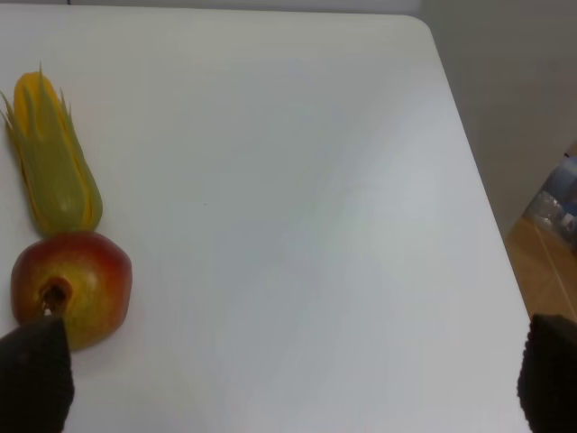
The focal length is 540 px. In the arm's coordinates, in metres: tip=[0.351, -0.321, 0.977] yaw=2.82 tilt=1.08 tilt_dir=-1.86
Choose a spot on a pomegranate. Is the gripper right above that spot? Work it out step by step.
Pomegranate: pixel (77, 284)
Where the gripper would land: below the image
Error right in the image ≈ -0.142 m
Error up in the image ≈ 0.129 m
Image right, in the arm's axes = (cos(yaw), sin(yaw)) = (cos(2.82), sin(2.82)) = (-0.949, 0.316)
Image up, in the arm's axes = (-sin(yaw), cos(yaw)) = (-0.316, -0.949)
Move = error right × image right + error up × image up = -0.142 × (-0.949, 0.316) + 0.129 × (-0.316, -0.949) = (0.094, -0.167) m
Target = tip + move = (0.351, -0.321) + (0.094, -0.167) = (0.445, -0.488) m
Distance to move = √(0.094² + (-0.167)²) = 0.192 m
Lined up (within 0.02 m)? 0.192 ≥ 0.02, so no
